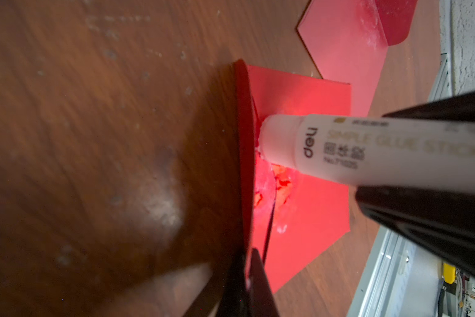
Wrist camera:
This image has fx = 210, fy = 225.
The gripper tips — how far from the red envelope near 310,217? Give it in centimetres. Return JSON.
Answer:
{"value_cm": 5.2}
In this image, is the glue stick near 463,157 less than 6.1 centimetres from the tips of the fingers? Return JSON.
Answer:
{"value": false}
